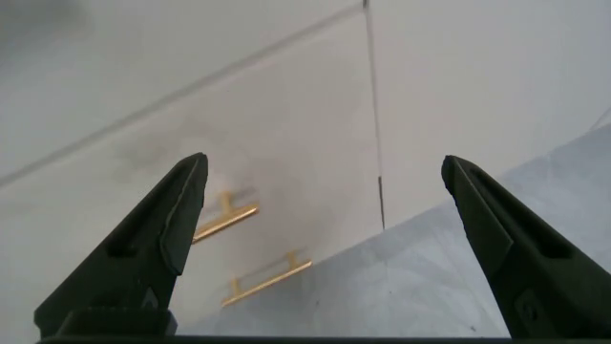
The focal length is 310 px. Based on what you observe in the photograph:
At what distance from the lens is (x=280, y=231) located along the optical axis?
1.432 ft

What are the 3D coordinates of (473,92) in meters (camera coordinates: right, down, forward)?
(0.197, -0.092, 0.361)

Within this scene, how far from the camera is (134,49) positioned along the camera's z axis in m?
0.184

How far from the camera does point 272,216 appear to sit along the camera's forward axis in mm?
394

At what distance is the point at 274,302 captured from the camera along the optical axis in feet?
2.347

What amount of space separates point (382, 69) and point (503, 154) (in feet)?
1.232

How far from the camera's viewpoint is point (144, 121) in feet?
0.732

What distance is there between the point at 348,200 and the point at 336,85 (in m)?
0.211

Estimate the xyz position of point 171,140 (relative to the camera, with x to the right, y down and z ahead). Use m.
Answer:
(-0.104, -0.024, 0.245)

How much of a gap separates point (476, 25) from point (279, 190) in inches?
9.97

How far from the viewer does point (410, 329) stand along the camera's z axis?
23.91 inches

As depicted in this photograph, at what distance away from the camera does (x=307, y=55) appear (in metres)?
0.237

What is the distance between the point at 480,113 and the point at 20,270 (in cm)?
53.5

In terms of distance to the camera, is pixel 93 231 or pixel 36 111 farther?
pixel 93 231

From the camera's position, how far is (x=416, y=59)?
0.937 feet

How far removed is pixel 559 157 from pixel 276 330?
74.5cm

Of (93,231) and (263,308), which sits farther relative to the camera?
(263,308)

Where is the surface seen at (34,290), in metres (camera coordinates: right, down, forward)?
(-0.280, 0.124, 0.321)

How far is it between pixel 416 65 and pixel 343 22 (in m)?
0.101

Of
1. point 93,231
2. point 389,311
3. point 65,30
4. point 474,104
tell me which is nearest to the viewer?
point 65,30

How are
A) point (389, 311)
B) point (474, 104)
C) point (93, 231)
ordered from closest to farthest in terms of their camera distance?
point (93, 231) → point (474, 104) → point (389, 311)

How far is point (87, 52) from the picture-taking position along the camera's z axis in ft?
0.576

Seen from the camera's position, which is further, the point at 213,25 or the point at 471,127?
the point at 471,127
